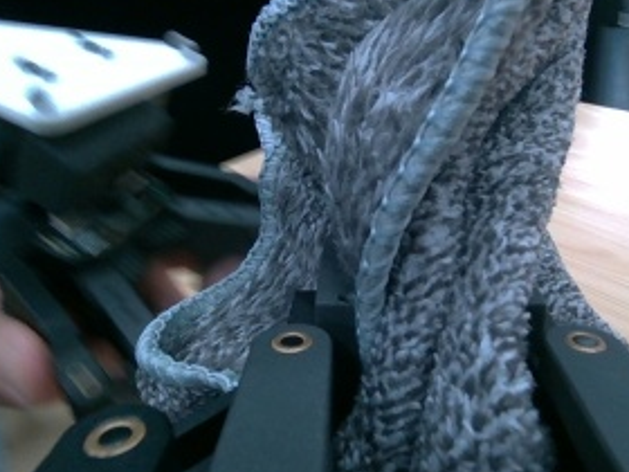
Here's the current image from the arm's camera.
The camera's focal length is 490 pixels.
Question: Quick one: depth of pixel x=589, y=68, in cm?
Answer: 128.2

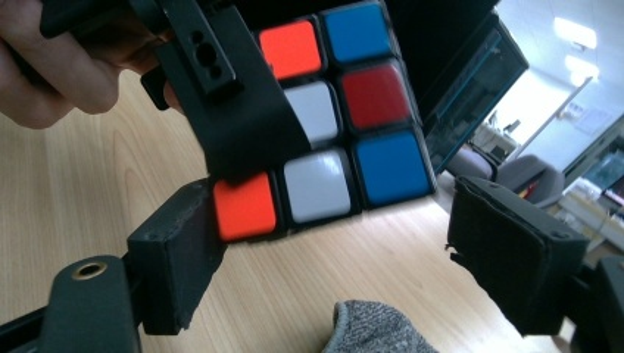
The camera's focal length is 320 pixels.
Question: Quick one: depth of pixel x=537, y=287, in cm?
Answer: 7.5

